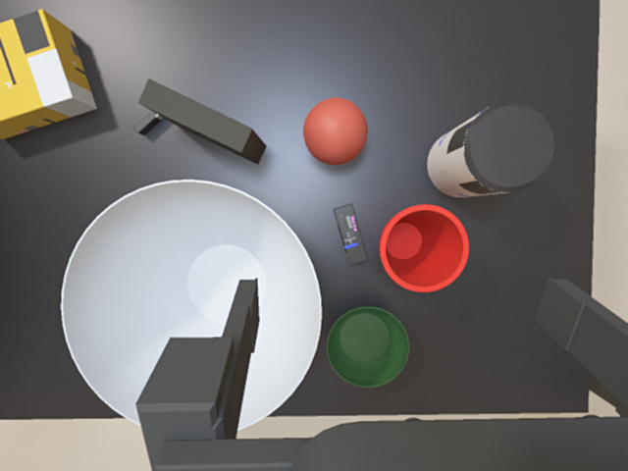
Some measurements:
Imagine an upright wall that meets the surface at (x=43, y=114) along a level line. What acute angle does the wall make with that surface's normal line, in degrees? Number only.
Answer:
90
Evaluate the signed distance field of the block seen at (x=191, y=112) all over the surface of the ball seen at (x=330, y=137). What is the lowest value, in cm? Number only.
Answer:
4.4
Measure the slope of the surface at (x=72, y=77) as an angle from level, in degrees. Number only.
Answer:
90
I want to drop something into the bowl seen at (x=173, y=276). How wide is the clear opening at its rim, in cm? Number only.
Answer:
21.9
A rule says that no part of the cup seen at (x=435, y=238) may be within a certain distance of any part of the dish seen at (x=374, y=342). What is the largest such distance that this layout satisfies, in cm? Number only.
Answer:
4.3
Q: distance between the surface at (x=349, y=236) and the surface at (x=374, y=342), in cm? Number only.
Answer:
13.2
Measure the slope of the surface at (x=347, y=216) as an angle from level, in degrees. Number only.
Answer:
0
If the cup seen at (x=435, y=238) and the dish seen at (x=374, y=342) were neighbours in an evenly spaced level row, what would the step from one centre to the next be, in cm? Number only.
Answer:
12.1
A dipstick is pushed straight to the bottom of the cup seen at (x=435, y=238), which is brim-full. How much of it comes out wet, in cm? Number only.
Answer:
8.2
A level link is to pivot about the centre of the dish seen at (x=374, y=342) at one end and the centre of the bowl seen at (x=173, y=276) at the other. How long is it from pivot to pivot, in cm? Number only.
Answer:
17.3
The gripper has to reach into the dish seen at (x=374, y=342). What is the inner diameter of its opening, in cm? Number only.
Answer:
8.7
